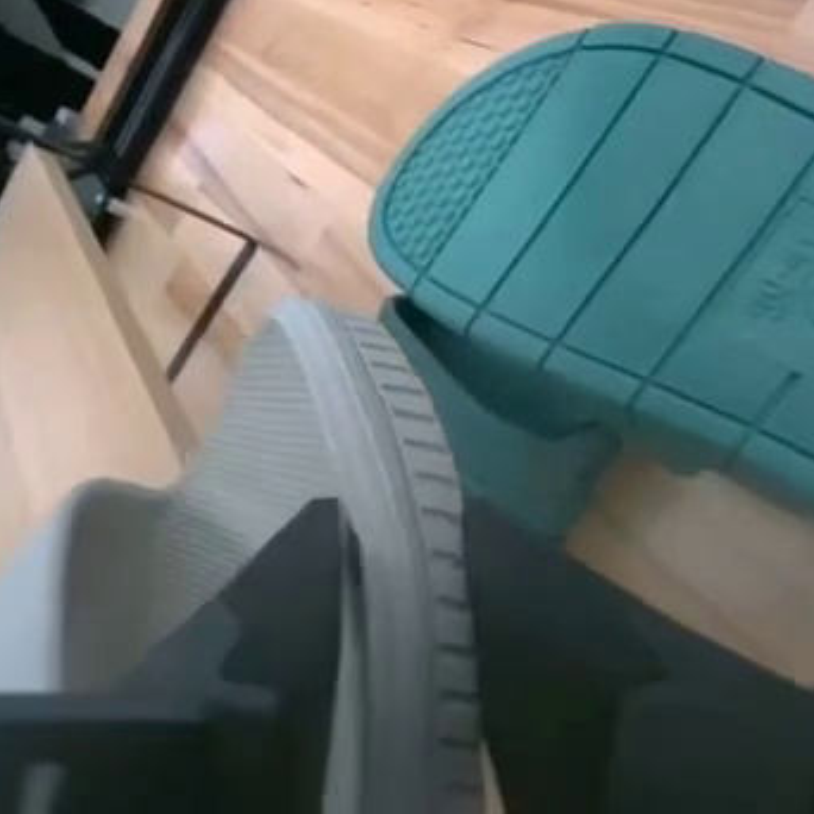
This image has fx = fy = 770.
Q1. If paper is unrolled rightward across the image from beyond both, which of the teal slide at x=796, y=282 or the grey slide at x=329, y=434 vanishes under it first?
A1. the grey slide

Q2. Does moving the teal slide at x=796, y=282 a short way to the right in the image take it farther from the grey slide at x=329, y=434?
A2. yes

